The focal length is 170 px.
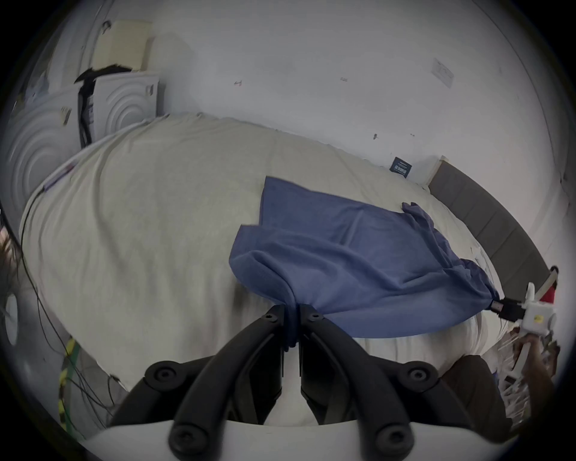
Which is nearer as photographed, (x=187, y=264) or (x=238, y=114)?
(x=187, y=264)

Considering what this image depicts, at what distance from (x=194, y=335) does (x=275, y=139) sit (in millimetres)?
749

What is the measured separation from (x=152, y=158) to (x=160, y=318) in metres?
0.40

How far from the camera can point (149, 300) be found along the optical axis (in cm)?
13.1

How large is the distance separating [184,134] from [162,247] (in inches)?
20.48

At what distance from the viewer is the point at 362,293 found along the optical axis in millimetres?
212

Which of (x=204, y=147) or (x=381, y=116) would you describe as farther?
(x=381, y=116)

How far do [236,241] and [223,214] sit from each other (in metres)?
0.06

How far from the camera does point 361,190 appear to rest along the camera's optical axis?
48.9 centimetres

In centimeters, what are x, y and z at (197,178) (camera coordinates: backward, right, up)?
(-30.3, -18.3, 10.6)

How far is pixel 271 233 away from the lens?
0.792 ft

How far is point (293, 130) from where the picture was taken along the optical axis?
1019 millimetres

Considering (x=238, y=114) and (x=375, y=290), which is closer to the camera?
(x=375, y=290)

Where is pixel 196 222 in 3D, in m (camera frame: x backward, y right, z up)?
(-0.225, -0.133, 0.012)

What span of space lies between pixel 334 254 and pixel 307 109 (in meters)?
1.06

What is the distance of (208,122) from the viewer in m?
0.68

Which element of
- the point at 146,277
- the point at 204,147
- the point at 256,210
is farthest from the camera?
the point at 204,147

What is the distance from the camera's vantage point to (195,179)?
30.0cm

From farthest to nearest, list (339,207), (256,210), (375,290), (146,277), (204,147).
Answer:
(204,147) → (339,207) → (256,210) → (375,290) → (146,277)

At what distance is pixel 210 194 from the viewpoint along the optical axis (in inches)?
10.99

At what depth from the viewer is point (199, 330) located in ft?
0.43

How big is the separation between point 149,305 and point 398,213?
0.59 m

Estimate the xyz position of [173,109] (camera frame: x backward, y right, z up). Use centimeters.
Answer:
(-91.1, -89.3, 94.6)
